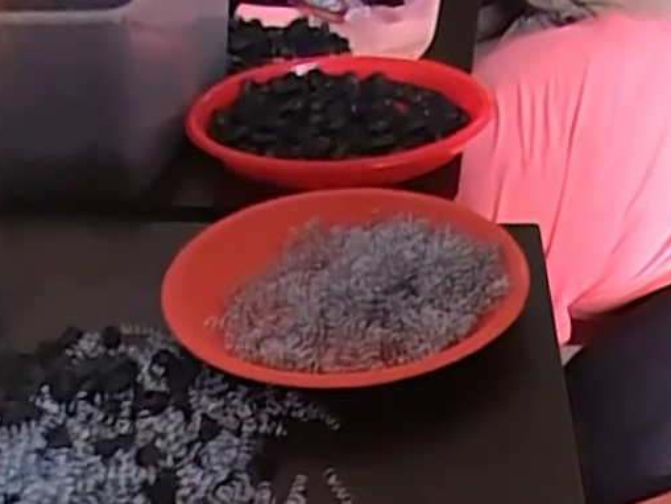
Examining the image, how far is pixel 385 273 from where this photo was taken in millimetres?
488

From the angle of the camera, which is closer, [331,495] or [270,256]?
[331,495]

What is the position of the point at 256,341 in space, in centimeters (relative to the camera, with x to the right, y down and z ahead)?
(-4.1, 4.6, 46.5)

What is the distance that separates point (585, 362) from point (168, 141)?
0.474 m

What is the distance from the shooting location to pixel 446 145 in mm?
655

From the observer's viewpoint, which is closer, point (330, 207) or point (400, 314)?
point (400, 314)

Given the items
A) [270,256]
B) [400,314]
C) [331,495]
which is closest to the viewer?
[331,495]

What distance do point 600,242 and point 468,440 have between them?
1.533ft

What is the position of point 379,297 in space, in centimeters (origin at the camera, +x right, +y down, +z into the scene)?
(2.4, 2.5, 47.9)

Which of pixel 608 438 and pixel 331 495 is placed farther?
pixel 608 438

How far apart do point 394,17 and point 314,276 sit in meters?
0.653

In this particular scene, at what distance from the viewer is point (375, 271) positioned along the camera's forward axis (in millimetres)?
489

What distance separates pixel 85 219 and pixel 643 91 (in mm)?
551

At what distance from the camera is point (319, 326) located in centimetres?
46.9

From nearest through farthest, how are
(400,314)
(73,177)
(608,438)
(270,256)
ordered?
(400,314) < (270,256) < (73,177) < (608,438)

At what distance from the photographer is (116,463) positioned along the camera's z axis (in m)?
0.399

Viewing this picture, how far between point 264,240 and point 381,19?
23.81 inches

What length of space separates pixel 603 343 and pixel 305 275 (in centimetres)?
46.8

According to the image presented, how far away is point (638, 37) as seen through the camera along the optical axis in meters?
0.935

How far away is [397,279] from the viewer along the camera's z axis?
0.485 meters

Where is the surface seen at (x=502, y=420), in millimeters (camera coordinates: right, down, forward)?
(85, 85, 446)

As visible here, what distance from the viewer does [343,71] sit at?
85.0 cm

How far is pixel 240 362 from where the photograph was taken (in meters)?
0.443
